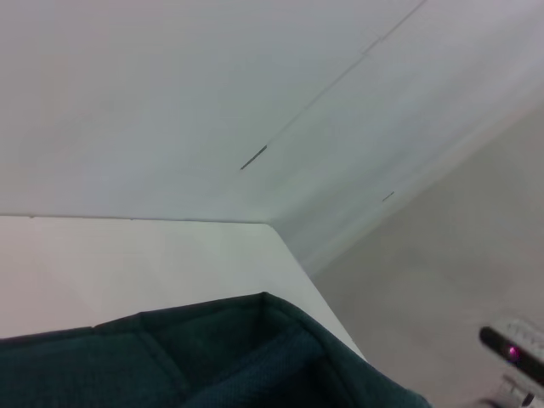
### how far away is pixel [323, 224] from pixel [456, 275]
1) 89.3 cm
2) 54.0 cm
2)

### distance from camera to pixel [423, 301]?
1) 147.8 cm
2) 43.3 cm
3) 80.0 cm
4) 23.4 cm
1)

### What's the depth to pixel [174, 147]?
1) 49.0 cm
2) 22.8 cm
1)

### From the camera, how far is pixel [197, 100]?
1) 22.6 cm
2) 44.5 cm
2)

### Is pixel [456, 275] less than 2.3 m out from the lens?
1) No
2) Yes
2)

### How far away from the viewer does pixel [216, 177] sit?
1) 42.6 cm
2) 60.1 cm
2)

